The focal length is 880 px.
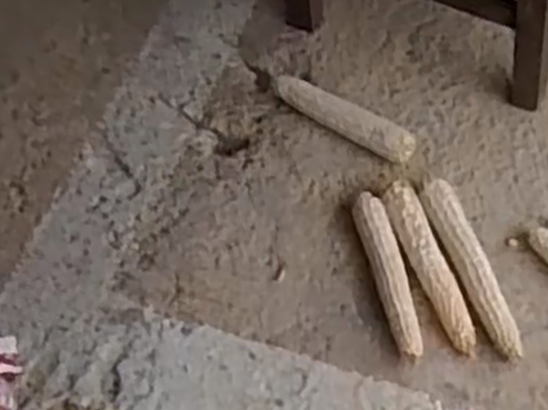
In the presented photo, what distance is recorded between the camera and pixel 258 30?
1091 millimetres

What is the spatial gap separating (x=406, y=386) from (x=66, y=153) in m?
0.46

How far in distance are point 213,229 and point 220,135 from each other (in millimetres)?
132

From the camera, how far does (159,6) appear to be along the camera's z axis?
3.610 ft

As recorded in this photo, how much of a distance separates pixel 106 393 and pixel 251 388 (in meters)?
0.14

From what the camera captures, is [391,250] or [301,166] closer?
[391,250]

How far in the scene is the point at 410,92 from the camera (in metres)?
0.99

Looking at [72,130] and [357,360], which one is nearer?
[357,360]

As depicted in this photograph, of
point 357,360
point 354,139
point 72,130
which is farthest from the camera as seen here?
point 72,130

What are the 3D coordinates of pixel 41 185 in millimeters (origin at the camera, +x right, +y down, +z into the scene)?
(-252, -21, 998)

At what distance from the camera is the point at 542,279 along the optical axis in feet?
2.81

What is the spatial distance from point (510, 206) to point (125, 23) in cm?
51.4

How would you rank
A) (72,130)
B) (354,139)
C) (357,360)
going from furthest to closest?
1. (72,130)
2. (354,139)
3. (357,360)

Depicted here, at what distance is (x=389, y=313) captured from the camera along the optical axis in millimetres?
826

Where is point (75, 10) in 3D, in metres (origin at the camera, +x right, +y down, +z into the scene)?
(-0.244, -0.240, 1.129)

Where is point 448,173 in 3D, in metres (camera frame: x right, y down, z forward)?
(0.188, -0.034, 0.933)

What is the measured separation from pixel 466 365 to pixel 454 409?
0.05 m

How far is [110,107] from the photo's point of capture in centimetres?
104.0

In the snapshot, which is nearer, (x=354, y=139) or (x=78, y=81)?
(x=354, y=139)

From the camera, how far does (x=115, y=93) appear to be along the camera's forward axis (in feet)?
3.46

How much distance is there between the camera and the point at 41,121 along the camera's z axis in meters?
1.05

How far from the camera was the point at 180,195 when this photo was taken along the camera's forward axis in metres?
0.95

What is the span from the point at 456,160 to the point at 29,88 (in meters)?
0.51
